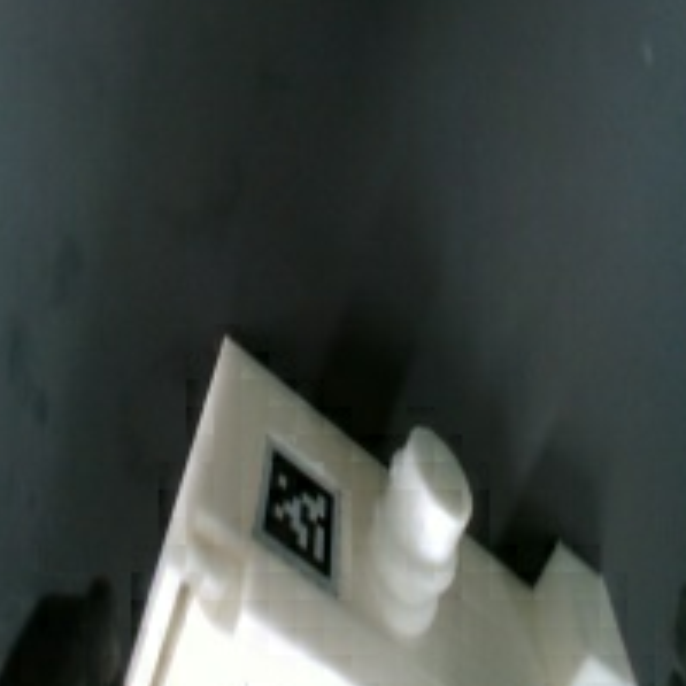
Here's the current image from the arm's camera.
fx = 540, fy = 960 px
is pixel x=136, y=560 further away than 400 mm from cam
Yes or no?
No
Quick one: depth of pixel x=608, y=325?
Approx. 16.6 cm
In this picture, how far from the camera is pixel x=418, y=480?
Approx. 14.0 cm
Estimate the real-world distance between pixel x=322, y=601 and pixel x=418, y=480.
Approx. 3.0 cm
